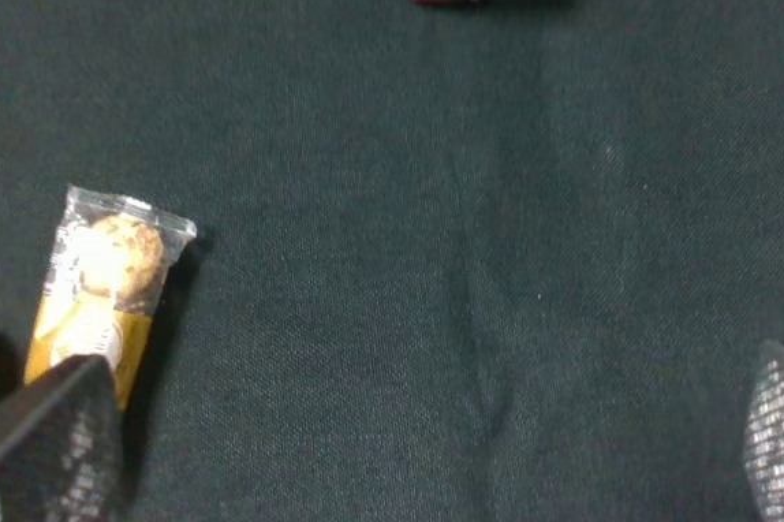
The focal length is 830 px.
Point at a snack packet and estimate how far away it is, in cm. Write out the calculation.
Pixel: (116, 245)
Edges: (45, 280), (153, 311)
Span in the image = sqrt((153 - 45)^2 + (311 - 280)^2) = 112 px
Real span: about 4.7 cm
Distance = focal length * real span / span in the image = 830 * 4.7 / 112 = 34.8 cm
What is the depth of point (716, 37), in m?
0.43
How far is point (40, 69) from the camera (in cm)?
40.3
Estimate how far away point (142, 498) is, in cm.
37.2
